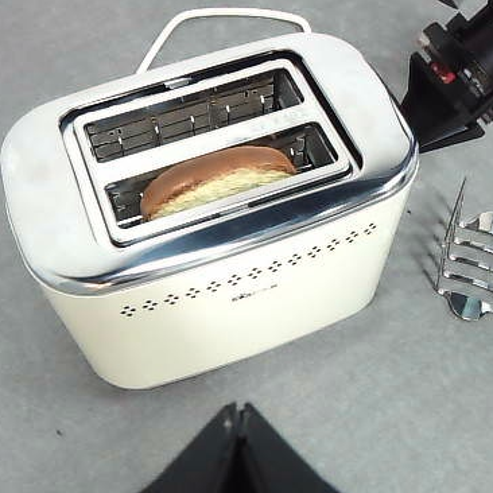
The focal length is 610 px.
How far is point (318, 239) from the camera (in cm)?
36.3
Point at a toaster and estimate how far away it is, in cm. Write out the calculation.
Location: (171, 298)
Edge pixels: (28, 269), (415, 140)
Span in pixels = √((415 - 28)² + (269 - 140)²) = 408 px
True span ≈ 24.0 cm
Distance from the camera = focal length × true span / span in pixels = 610 × 24.0 / 408 = 35.9 cm
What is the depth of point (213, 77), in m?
0.40
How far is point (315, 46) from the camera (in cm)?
41.0
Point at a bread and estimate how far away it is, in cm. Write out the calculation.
Location: (214, 177)
Edge pixels: (142, 198), (283, 154)
Span in pixels = √((283 - 142)² + (198 - 154)²) = 148 px
True span ≈ 9.1 cm
Distance from the camera = focal length × true span / span in pixels = 610 × 9.1 / 148 = 37.5 cm
